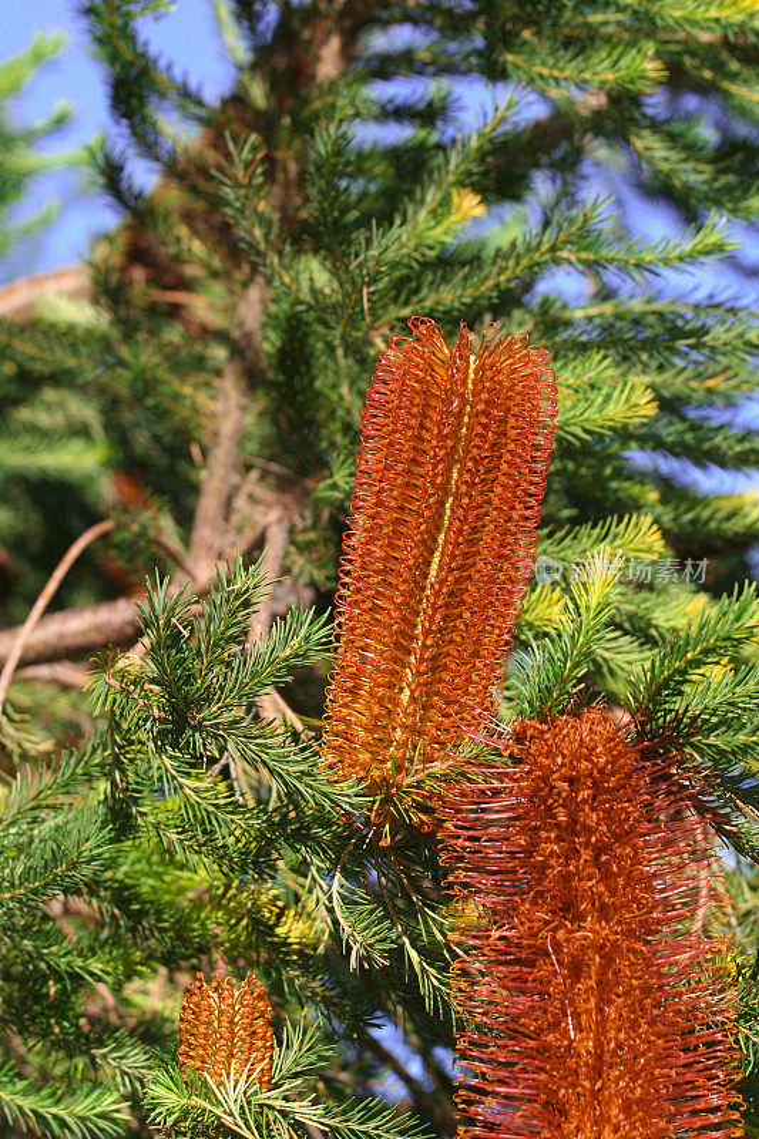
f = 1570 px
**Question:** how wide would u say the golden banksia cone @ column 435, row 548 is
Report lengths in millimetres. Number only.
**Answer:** 70

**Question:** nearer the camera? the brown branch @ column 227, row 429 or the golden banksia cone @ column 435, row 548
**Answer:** golden banksia cone

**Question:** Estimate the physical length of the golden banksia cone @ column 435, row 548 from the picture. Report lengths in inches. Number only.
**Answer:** 6.9

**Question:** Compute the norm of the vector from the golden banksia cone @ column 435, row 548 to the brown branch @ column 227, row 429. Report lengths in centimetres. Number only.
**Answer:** 39.0

